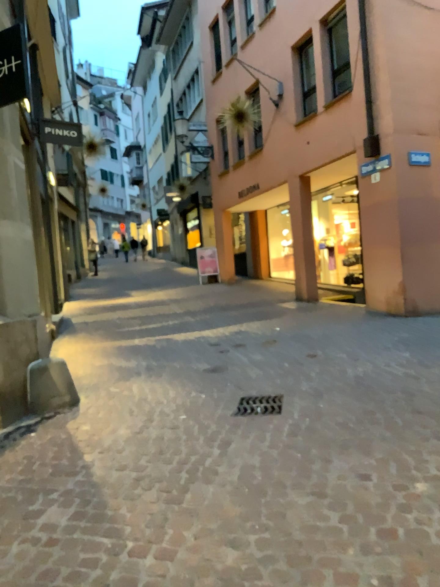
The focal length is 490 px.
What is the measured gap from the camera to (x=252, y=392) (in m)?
4.27

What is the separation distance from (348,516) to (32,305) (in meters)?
3.22

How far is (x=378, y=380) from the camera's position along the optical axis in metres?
4.23

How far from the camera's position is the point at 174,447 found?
3.18 m

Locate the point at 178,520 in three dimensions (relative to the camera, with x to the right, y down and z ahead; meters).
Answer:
(-0.19, 1.11, 2.34)

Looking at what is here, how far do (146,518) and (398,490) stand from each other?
4.05 ft

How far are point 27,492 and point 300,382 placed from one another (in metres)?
2.50

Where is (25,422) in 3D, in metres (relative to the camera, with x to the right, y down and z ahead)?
(-1.48, 1.03, 3.76)

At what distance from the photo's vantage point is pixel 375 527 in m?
2.13

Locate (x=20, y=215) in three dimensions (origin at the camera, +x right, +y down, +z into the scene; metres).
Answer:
(-1.75, -0.63, 4.34)

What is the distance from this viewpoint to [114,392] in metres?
4.44

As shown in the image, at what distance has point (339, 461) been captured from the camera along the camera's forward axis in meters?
2.79

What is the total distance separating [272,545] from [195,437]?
4.26 feet

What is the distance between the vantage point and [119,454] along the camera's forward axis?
3127 mm

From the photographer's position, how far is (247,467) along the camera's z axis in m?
2.82

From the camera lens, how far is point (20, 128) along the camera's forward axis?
4324mm

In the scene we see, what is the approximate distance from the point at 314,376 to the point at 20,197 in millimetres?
3116
